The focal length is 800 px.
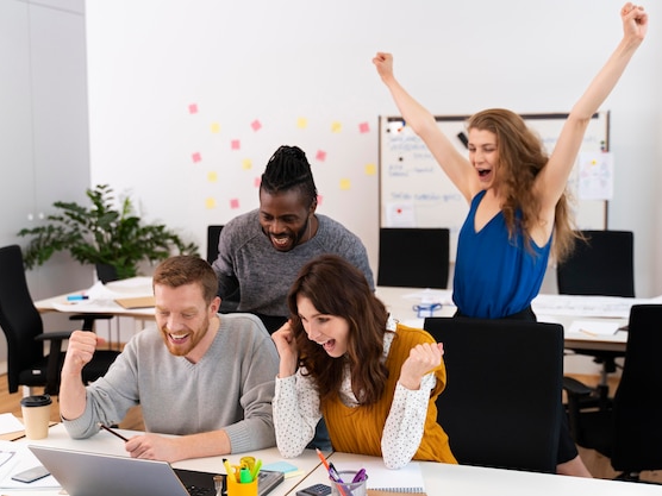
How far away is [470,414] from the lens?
226 centimetres

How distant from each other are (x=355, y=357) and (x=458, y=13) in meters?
3.93

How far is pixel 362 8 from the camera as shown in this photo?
552 centimetres

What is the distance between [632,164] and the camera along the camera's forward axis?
5058mm

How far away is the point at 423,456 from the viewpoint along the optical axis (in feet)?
6.47

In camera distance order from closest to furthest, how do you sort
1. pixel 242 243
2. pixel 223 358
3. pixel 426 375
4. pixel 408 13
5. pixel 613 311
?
1. pixel 426 375
2. pixel 223 358
3. pixel 242 243
4. pixel 613 311
5. pixel 408 13

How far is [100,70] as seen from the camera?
6.19 metres

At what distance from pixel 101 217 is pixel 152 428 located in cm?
388

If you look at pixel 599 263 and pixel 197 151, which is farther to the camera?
pixel 197 151

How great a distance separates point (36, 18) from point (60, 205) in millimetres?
1396

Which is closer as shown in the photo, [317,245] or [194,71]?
[317,245]

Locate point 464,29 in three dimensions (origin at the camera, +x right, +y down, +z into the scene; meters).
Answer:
(0.89, -1.45, 5.31)

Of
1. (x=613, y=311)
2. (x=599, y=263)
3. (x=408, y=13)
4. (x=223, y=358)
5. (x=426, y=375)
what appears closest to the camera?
(x=426, y=375)

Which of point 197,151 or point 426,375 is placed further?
point 197,151

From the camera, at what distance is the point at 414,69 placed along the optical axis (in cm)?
544

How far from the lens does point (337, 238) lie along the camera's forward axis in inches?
102

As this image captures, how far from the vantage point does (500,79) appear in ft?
17.3

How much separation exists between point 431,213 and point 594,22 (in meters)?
1.59

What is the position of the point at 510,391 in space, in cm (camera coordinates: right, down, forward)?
(49, 40, 220)

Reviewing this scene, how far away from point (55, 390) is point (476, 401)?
2317mm

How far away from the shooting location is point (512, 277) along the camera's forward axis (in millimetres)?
2602

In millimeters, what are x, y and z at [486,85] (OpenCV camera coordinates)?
(1027, -1078, 5298)

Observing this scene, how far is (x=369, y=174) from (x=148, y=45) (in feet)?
6.49
